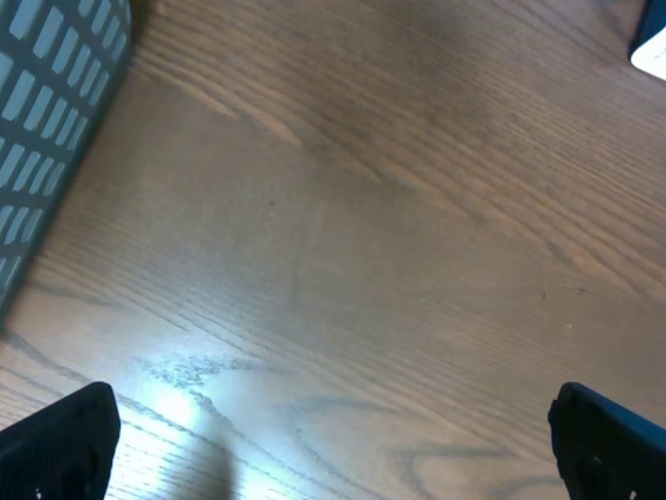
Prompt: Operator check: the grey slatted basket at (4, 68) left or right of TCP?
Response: left

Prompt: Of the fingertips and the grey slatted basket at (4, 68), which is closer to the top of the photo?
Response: the grey slatted basket at (4, 68)

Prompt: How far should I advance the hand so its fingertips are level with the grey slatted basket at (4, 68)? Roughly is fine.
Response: ~0.16 m

